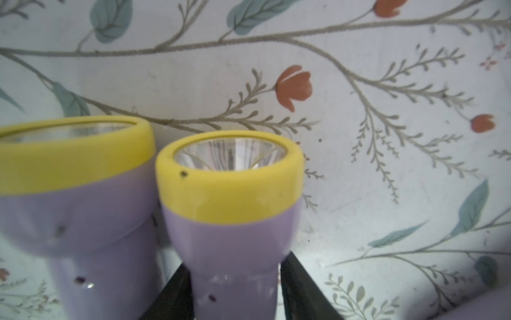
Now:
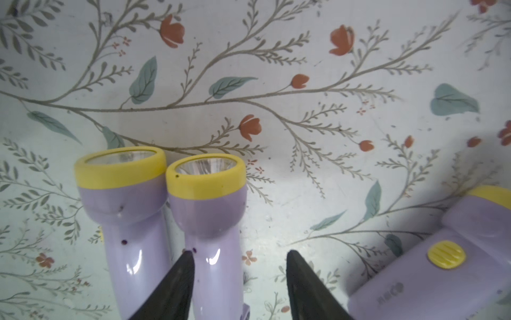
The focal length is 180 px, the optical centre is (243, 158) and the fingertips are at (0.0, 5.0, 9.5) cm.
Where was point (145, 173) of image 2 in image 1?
[111, 161]
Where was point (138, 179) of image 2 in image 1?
[98, 173]
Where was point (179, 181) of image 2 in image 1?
[185, 184]
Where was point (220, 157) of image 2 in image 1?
[252, 137]
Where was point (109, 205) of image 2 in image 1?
[36, 225]
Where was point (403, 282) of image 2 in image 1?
out of view
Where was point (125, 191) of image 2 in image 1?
[69, 198]
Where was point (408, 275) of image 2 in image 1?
out of view
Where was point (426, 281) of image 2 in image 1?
out of view
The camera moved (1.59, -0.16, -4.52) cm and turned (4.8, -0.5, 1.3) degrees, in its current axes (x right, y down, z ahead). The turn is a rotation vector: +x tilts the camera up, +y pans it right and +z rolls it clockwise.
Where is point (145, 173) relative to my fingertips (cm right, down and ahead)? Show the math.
In image 1: (111, 161)
Lens distortion: small
Without the rotation = (111, 161) rotated by (-4.8, 0.5, -1.3) degrees = (113, 179)
Shift in x = 113 − 145 = -32 px
Pixels from centre = 113 − 243 = -130 px
Depth = (focal length × move right − pixels from centre × move ahead) ÷ shift = (180 × 1.59 − (-130) × (-4.52)) ÷ (-32) = (286.2 − 587.6) ÷ (-32) = -301.4 ÷ (-32) = 9.4 cm
Right of the camera = (x − centre x) × depth ÷ focal length = (145 − 243) × 9.4 ÷ 180 = -5.1 cm
Down from the camera = (y − centre y) × depth ÷ focal length = (173 − 158) × 9.4 ÷ 180 = 0.8 cm
From the fingertips = (right, down, depth) − fingertips = (-5.1, 0.8, 9.4) − (0.0, 5.0, 9.5) = (-5.1, -4.2, -0.1) cm
If I closed now, would that point be between the fingertips? no
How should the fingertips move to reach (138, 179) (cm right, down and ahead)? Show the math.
In image 1: (98, 173)
Lens distortion: small
Without the rotation = (98, 173) rotated by (-4.8, 0.5, -1.3) degrees = (100, 191)
Shift in x = 100 − 138 = -38 px
Pixels from centre = 100 − 243 = -143 px
Depth = (focal length × move right − pixels from centre × move ahead) ÷ shift = (180 × 1.59 − (-143) × (-4.52)) ÷ (-38) = (286.2 − 646.36) ÷ (-38) = -360.16 ÷ (-38) = 9.5 cm
Right of the camera = (x − centre x) × depth ÷ focal length = (138 − 243) × 9.5 ÷ 180 = -5.5 cm
Down from the camera = (y − centre y) × depth ÷ focal length = (179 − 158) × 9.5 ÷ 180 = 1.1 cm
From the fingertips = (right, down, depth) − fingertips = (-5.5, 1.1, 9.5) − (0.0, 5.0, 9.5) = (-5.5, -3.9, 0.0) cm
If I closed now, would that point be between the fingertips? no
